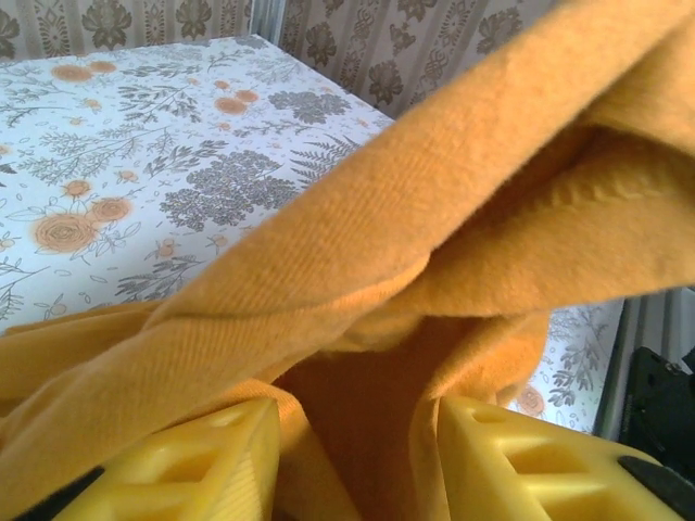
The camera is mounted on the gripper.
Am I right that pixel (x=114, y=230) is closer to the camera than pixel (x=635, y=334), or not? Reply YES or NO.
YES
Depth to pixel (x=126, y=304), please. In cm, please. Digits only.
29.7
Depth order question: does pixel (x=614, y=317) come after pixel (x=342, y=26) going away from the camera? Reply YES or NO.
NO
